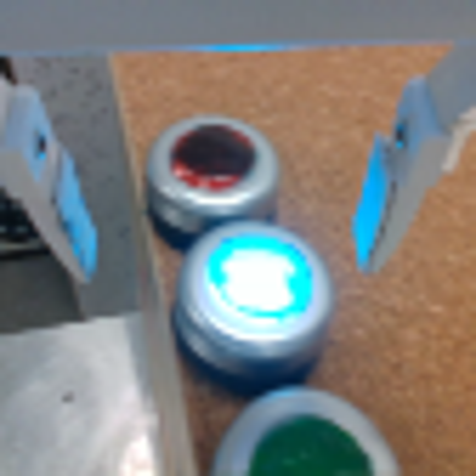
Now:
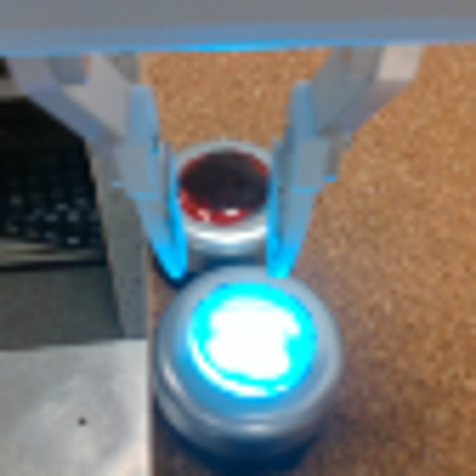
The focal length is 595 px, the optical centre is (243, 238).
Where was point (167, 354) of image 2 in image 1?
[187, 297]
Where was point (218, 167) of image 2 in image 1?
[207, 140]
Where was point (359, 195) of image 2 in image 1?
[323, 157]
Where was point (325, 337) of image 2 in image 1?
[318, 274]
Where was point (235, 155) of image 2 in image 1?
[220, 129]
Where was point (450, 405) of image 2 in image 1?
[418, 326]
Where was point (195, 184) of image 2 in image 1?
[190, 156]
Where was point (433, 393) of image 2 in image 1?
[404, 318]
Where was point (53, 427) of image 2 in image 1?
[38, 407]
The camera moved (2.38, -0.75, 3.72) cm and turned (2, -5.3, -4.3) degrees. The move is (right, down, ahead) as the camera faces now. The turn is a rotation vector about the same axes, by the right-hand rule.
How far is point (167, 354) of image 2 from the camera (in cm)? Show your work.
Same point in image 1: (187, 297)
Lens distortion: small
With the camera's turn undone = (187, 297) rotated by (-2, 5.3, 4.3) degrees = (237, 315)
Shift in x = 237 - 167 = 70 px
Pixels from centre = 237 - 243 = -6 px
Depth = (focal length × move right - pixels from centre × move ahead) / shift = (595 × 2.38 - (-6) × 3.72) / 70 = (1416.1 - (-22.32)) / 70 = 1438.42 / 70 = 20.5 cm
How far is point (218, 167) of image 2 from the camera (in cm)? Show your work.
Same point in image 1: (207, 140)
Lens distortion: small
With the camera's turn undone = (207, 140) rotated by (-2, 5.3, 4.3) degrees = (269, 161)
Shift in x = 269 - 218 = 51 px
Pixels from centre = 269 - 243 = 26 px
Depth = (focal length × move right - pixels from centre × move ahead) / shift = (595 × 2.38 - 26 × 3.72) / 51 = (1416.1 - 96.72) / 51 = 1319.38 / 51 = 25.9 cm
